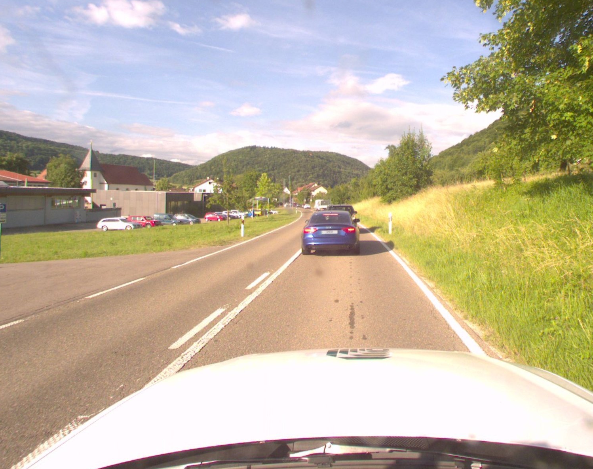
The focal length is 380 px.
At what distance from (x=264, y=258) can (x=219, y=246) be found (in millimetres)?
5440

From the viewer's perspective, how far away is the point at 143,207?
78.3 m

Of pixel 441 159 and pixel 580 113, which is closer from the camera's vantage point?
pixel 580 113

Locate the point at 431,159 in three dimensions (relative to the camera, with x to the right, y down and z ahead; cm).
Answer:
(1485, -811, 3982)

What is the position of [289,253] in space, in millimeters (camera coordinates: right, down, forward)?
(-116, 585, 12809)

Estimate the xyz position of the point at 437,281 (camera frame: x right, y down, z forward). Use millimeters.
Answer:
(2780, 911, 7249)

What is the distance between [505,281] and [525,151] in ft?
21.9

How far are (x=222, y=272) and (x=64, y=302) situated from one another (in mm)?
3182

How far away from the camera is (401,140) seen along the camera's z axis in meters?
38.6

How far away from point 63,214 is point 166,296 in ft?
193

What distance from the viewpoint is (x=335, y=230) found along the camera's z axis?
11.3 m

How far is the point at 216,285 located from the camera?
26.1ft

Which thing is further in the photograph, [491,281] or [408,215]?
[408,215]

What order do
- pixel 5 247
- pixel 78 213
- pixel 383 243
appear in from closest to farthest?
pixel 383 243, pixel 5 247, pixel 78 213

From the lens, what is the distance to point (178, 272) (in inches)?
376

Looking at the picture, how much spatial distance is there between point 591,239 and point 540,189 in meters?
9.82

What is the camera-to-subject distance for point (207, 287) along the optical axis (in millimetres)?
7675

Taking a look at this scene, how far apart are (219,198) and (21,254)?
72.1 feet

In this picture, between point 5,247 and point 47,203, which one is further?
point 47,203

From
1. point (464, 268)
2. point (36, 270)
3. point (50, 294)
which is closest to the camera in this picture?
point (464, 268)

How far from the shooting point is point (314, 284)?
773 centimetres

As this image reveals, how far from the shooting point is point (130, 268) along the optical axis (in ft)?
36.2

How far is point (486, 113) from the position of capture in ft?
29.0
